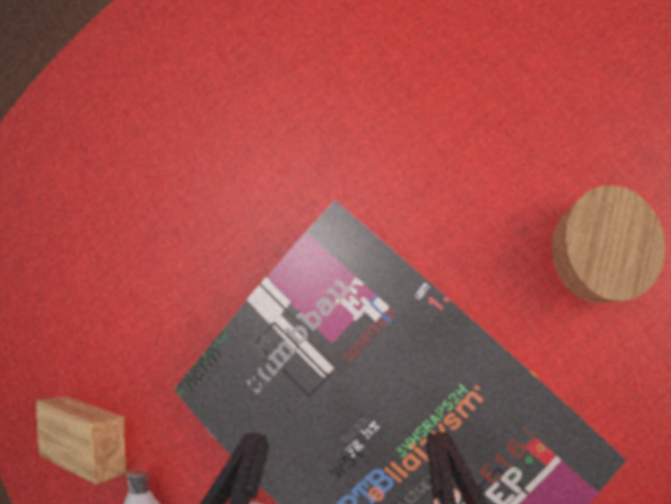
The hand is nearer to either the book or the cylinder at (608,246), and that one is the book.
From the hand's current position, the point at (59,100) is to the left.
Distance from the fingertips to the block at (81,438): 0.16m.
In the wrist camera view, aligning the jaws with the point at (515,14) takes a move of 0.09m to the right and 0.15m up.
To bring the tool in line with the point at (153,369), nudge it left.
